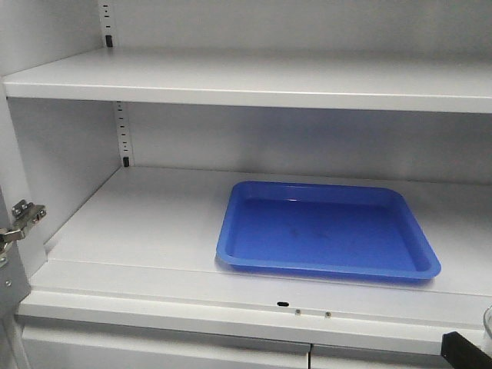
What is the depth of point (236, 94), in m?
0.474
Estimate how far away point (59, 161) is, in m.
0.674
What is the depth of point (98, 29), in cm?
78.7
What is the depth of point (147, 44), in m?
0.817
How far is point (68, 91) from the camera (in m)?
0.499
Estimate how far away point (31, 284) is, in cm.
54.2
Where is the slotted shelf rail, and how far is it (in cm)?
(107, 16), 79.8 cm
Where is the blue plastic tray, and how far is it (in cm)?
(337, 229), 67.8 cm
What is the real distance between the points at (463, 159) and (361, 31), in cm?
36.5
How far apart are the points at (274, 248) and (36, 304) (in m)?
0.368
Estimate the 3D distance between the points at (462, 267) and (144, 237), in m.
0.524
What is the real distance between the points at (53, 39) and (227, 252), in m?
0.462
